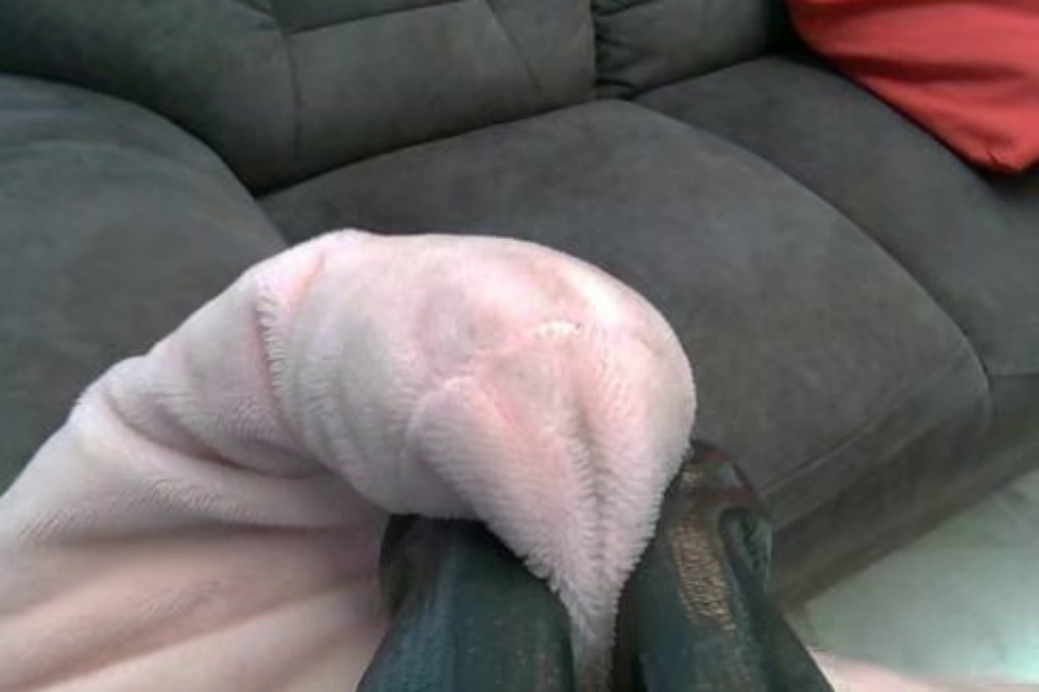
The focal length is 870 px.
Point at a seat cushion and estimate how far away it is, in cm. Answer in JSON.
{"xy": [827, 360], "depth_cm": 65.0}
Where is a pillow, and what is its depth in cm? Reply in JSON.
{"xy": [1027, 50], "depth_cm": 83.5}
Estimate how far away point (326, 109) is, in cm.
81.2
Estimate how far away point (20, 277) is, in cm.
46.0
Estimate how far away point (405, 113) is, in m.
0.850
